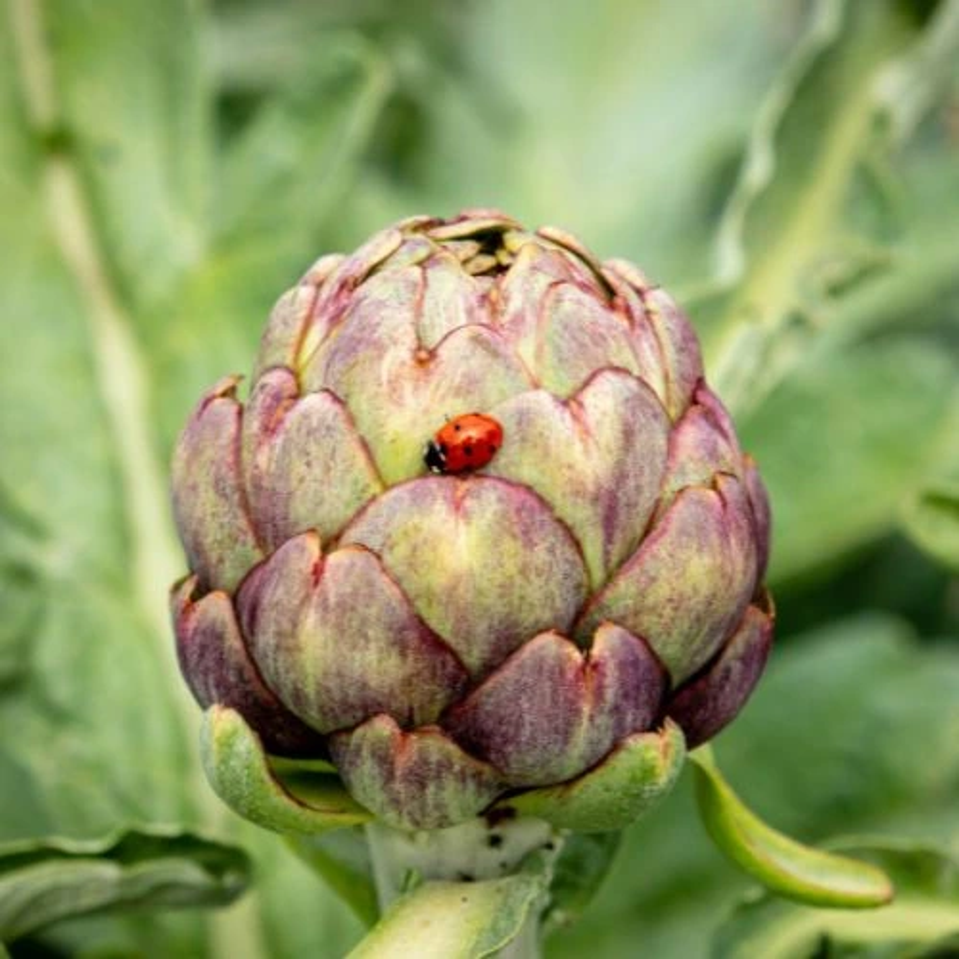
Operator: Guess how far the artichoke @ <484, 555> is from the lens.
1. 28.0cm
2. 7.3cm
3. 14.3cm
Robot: 1
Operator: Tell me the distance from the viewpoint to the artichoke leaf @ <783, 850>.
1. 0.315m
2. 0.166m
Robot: 1
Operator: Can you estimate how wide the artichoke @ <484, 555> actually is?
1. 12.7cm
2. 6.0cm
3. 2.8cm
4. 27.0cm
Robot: 2
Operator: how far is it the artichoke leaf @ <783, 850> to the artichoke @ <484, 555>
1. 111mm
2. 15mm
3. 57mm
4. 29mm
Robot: 3
